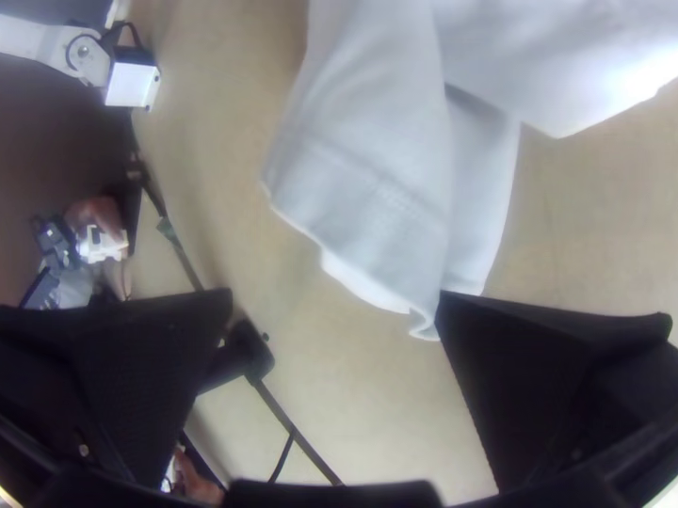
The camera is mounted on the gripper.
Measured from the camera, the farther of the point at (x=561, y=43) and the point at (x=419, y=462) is the point at (x=419, y=462).
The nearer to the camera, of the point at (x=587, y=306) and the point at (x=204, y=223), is the point at (x=587, y=306).
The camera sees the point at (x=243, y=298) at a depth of 24.2 cm.
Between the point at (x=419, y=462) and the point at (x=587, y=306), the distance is 13.7 cm.
